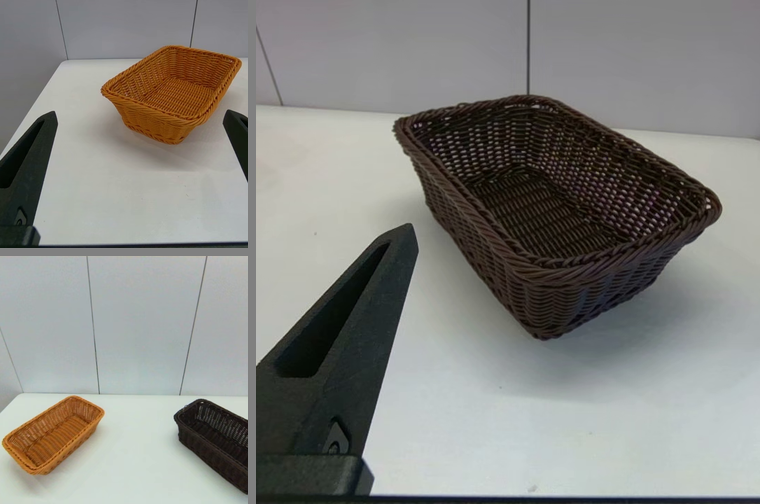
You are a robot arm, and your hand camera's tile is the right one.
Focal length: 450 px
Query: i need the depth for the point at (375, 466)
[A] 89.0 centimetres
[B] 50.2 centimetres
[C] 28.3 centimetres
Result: C
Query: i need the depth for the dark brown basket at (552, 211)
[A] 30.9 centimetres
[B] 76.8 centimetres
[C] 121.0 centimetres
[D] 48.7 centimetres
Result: D
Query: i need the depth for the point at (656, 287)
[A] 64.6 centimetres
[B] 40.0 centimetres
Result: B
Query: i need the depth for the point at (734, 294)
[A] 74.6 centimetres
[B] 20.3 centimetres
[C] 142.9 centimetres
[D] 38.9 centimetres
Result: D
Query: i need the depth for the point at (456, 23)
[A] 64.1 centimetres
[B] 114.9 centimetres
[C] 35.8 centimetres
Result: A
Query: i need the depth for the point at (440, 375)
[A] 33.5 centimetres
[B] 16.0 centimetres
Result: A
